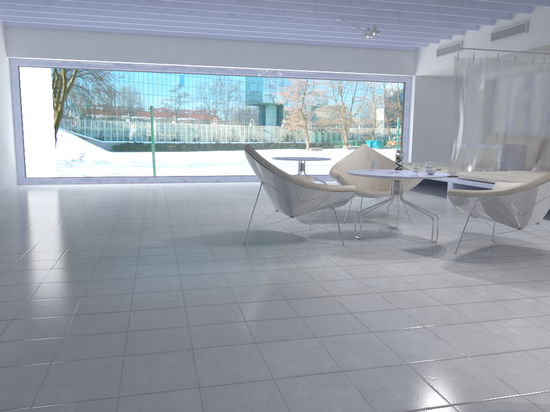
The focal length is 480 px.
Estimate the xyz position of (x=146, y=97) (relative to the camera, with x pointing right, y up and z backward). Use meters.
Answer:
(-2.58, 2.18, -9.59)

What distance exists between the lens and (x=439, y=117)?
9.26 m

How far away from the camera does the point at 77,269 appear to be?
290 centimetres

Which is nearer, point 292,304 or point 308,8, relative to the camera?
point 292,304

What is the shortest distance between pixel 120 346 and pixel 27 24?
716cm

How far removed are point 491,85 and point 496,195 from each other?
384 cm

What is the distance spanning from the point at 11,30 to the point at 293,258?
658 cm

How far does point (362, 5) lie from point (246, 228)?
355 cm

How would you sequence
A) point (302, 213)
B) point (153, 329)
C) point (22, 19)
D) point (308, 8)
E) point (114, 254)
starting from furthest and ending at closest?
point (22, 19)
point (308, 8)
point (302, 213)
point (114, 254)
point (153, 329)

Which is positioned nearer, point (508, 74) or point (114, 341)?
point (114, 341)

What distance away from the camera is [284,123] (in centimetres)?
1035

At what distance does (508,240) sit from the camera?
152 inches

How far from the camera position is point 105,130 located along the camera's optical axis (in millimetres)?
9489

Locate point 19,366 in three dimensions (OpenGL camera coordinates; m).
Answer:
(-0.90, -0.57, -1.68)

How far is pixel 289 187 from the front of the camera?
11.2 feet

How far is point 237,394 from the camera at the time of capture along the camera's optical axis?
1.51 meters

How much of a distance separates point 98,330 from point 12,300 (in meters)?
0.67

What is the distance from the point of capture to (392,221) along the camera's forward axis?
4.72 metres

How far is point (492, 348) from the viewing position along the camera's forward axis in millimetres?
1862

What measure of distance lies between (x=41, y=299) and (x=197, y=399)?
1296 mm

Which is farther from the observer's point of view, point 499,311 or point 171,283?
point 171,283

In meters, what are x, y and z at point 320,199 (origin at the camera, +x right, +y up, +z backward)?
(0.33, 0.04, -3.47)

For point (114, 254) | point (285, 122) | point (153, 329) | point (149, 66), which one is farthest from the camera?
point (285, 122)
